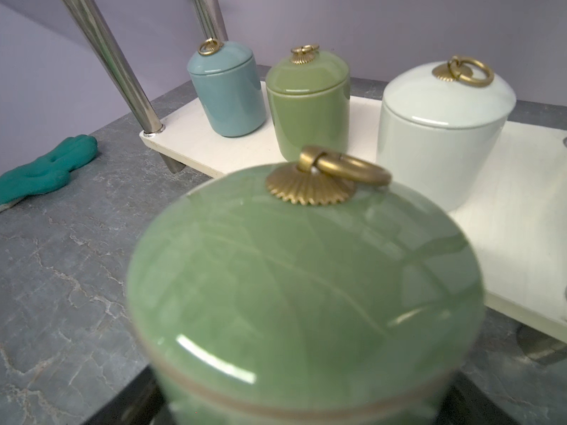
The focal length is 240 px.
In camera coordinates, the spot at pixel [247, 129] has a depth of 0.297 m.
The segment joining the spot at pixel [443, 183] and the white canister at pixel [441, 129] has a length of 0.042 m.
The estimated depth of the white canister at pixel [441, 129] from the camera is 0.130 m.
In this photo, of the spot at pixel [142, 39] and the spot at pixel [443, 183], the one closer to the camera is the spot at pixel [443, 183].
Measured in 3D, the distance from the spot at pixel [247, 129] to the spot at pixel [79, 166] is 0.362 m.
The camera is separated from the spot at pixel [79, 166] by 0.456 m.
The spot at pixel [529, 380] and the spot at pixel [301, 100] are 0.254 m apart.
